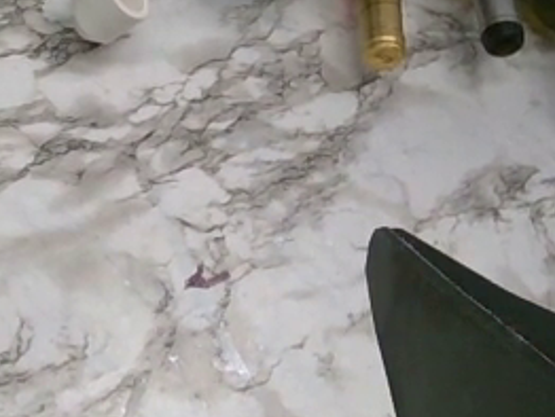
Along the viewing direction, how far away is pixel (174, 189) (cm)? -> 47.3 centimeters.
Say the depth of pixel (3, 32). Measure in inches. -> Close to 18.7 inches.
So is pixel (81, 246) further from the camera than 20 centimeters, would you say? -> yes
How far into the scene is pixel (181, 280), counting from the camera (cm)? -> Somewhere near 44.5 centimeters.
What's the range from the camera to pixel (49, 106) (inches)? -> The camera is 18.2 inches from pixel (49, 106).
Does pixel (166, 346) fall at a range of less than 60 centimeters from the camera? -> yes
